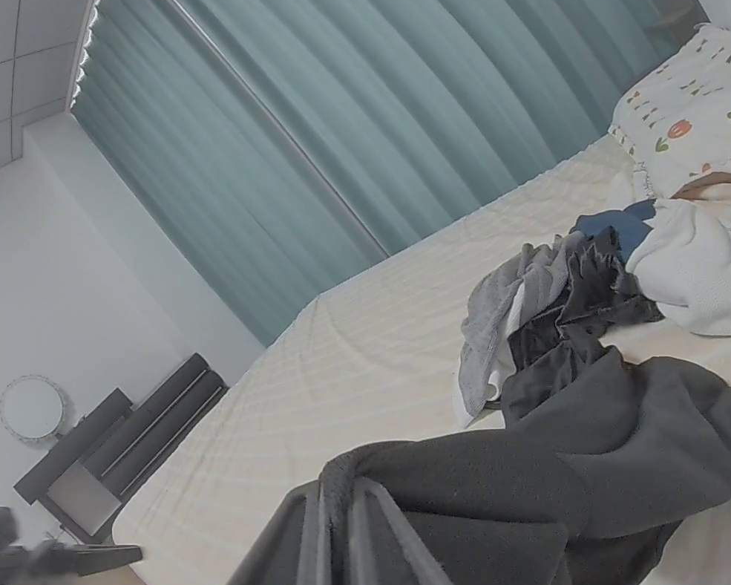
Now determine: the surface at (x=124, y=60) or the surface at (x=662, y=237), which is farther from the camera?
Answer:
surface at (x=124, y=60)
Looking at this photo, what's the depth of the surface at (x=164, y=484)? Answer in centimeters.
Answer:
108
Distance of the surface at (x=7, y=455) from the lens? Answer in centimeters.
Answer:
191
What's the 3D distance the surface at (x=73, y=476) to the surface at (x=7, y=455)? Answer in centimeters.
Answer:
51
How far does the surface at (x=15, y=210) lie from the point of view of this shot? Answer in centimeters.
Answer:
239
